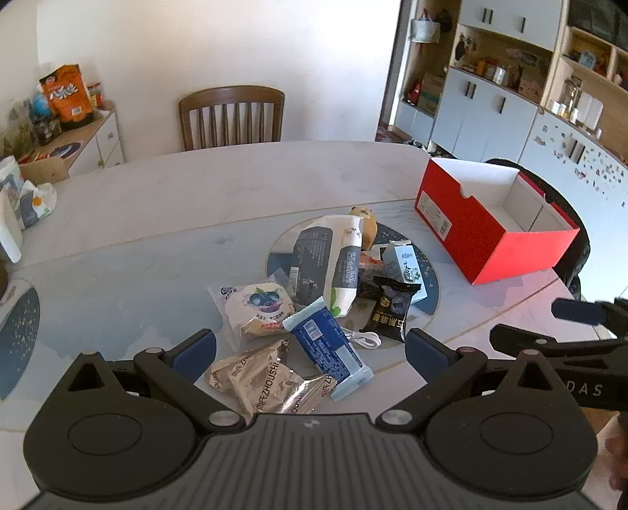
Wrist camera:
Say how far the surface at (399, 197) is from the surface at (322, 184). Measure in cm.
14.6

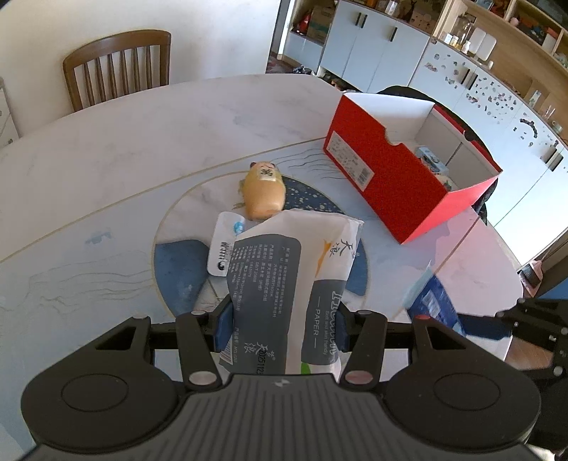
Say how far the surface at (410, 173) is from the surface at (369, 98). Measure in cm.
14.3

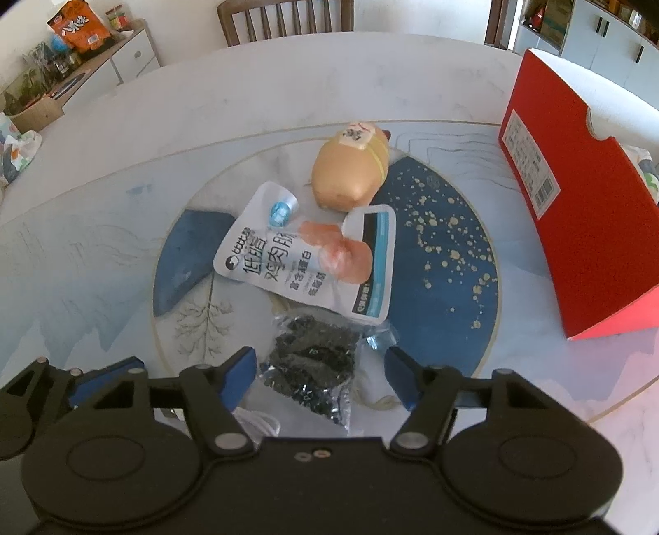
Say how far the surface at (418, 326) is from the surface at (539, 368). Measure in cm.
8.6

